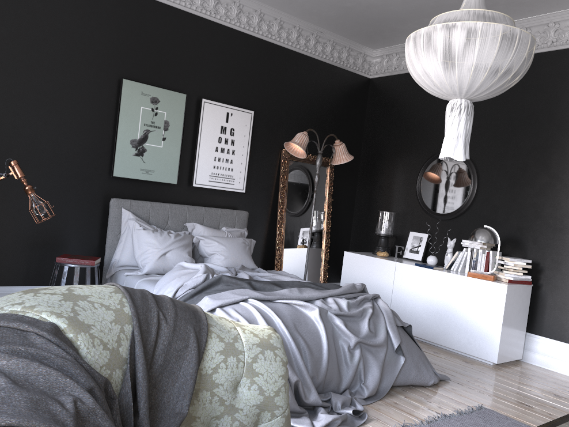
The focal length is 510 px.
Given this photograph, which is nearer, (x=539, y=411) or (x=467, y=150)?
(x=467, y=150)

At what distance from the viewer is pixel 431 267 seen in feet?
19.8

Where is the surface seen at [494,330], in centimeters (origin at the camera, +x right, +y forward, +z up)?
(223, 537, -124)

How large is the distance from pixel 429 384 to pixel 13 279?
4092 mm

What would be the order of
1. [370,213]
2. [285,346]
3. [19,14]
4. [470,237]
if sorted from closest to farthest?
[285,346], [19,14], [470,237], [370,213]

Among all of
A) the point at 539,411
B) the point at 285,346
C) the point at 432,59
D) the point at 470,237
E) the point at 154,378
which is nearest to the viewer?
the point at 154,378

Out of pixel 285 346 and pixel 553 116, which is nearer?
pixel 285 346

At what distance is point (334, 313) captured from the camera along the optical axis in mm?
4109

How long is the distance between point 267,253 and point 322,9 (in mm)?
3228

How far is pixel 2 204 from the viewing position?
4.95 m

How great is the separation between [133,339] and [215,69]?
5221mm

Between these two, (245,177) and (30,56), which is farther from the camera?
(245,177)

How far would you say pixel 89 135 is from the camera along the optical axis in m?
5.40

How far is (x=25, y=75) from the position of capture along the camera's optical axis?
4.98 meters

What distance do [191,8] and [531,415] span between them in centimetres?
538

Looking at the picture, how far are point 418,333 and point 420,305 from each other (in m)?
0.34

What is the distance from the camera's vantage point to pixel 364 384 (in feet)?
13.2

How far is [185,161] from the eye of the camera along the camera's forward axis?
6115 millimetres

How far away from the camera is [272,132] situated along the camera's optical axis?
6875 millimetres

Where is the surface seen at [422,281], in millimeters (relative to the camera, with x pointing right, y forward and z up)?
(1660, 6121, -818)

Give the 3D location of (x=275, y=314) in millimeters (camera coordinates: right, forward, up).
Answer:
(-66, 3756, -748)

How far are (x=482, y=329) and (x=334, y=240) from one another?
282 centimetres

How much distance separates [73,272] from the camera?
17.8 ft
